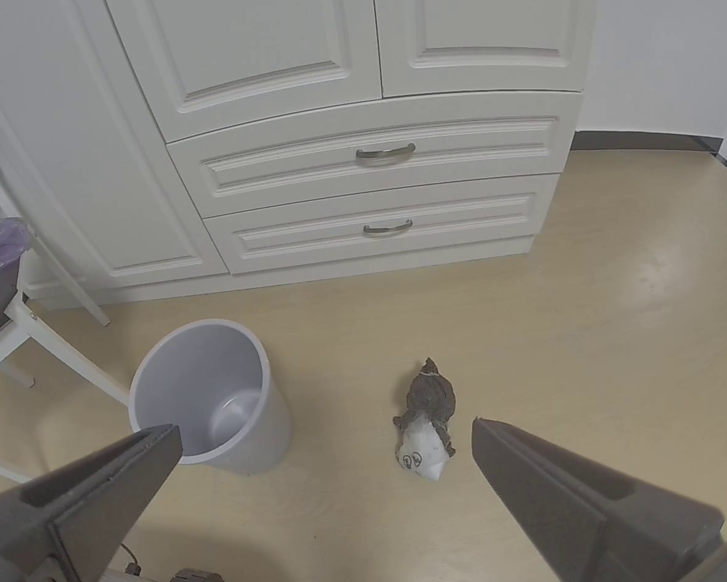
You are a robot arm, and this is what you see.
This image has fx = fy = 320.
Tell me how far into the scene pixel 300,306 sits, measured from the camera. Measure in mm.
789
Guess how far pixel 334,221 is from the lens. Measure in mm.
678
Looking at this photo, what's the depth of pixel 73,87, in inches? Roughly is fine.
14
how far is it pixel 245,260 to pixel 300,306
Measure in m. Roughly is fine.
0.18
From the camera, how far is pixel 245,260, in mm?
737
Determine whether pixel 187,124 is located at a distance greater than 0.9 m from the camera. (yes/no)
No.
